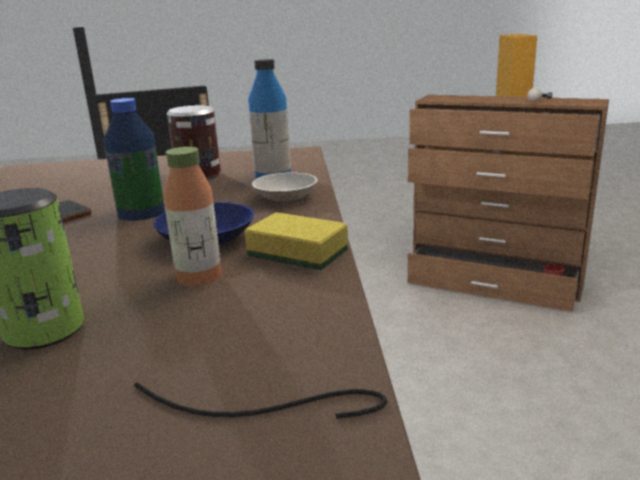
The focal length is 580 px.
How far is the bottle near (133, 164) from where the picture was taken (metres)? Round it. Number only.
0.75
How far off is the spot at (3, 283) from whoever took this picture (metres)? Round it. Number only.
0.46
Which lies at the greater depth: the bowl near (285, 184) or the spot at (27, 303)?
bowl near (285, 184)
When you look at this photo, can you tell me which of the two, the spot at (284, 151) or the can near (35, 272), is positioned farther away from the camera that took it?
spot at (284, 151)
